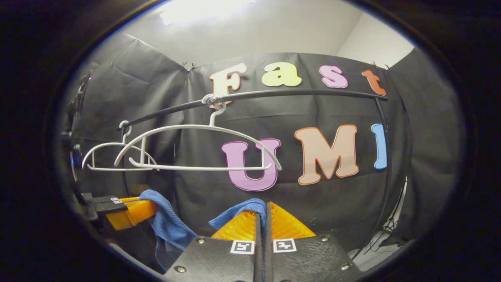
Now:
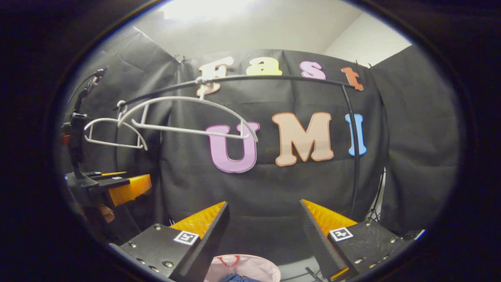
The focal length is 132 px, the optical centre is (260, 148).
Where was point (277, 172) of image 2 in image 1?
[299, 190]
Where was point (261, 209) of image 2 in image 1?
hidden
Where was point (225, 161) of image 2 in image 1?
[244, 180]
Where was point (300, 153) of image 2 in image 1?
[325, 171]
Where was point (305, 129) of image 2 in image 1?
[330, 144]
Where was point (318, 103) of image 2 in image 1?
[343, 114]
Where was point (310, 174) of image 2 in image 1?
[334, 190]
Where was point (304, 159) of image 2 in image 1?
[328, 176]
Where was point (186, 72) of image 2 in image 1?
[196, 81]
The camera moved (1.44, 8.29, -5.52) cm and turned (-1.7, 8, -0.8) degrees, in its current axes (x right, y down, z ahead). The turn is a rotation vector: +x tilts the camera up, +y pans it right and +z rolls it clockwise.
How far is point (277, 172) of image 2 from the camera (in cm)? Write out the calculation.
Match in image 1: (299, 190)
Lens distortion: too large to triangulate
Depth by eye: about 68.0 cm
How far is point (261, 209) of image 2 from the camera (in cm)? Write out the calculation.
Match in image 1: hidden, so can't triangulate
Depth by eye: about 64.8 cm
